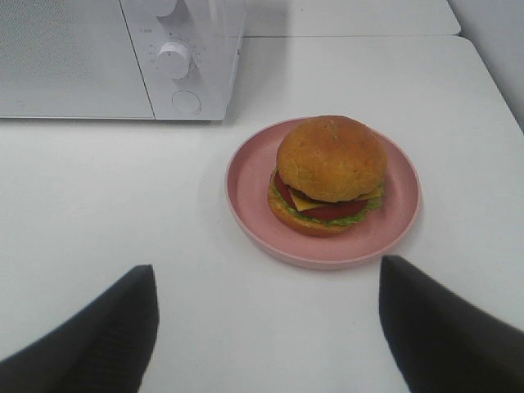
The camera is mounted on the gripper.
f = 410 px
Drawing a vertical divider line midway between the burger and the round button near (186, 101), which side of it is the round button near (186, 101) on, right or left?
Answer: left
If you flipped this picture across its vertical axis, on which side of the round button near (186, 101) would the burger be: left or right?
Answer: left
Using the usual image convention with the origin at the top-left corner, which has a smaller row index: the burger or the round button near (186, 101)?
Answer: the round button
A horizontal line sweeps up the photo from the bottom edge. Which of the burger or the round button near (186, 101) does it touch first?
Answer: the burger
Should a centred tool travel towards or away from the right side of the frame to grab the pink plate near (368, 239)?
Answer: towards
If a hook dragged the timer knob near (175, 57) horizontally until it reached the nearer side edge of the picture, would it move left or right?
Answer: left
